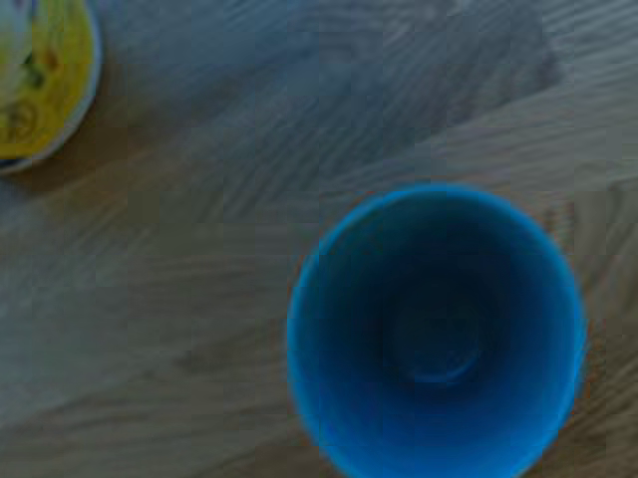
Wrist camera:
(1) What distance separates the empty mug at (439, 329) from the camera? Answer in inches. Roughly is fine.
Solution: 10
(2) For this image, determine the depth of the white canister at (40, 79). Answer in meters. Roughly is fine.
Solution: 0.28
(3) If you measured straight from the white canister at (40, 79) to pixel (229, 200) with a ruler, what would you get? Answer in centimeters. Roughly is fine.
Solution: 10
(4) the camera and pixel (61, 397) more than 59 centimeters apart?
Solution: No.
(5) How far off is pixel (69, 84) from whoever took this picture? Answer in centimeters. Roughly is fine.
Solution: 29
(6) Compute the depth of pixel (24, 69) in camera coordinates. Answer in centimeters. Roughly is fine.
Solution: 27
